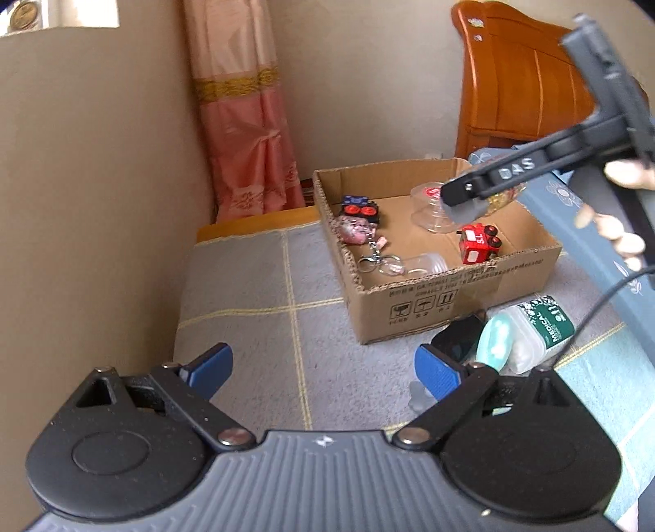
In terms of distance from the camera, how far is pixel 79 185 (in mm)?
228

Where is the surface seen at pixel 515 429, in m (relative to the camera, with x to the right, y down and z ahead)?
(0.046, 0.037, 0.055)

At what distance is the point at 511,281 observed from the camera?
0.281m

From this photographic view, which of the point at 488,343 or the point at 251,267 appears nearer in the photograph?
the point at 488,343

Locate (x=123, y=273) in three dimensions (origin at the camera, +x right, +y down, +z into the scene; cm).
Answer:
(-24.5, -0.1, 31.5)

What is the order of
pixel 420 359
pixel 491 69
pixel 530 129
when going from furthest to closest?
pixel 530 129 → pixel 491 69 → pixel 420 359

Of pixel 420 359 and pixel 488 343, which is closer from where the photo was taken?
pixel 420 359

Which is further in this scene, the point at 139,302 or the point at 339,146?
the point at 339,146

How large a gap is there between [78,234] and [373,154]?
44.27 inches

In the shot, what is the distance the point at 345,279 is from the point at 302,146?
0.942m

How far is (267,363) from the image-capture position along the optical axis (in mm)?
281

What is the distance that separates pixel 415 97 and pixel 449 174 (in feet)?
2.556

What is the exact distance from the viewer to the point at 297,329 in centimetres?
31.2

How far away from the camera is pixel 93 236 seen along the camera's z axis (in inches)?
10.08

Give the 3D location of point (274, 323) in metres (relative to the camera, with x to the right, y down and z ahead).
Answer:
(-0.052, 0.051, 0.317)

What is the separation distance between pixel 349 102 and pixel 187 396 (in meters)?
1.153

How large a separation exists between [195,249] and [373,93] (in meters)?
0.938

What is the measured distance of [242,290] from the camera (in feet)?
1.154

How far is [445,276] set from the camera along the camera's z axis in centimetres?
24.9

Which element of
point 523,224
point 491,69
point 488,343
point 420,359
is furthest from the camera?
point 491,69

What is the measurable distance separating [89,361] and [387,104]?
1.187 meters

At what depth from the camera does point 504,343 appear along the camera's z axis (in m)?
0.238

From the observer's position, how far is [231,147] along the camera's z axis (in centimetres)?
74.6
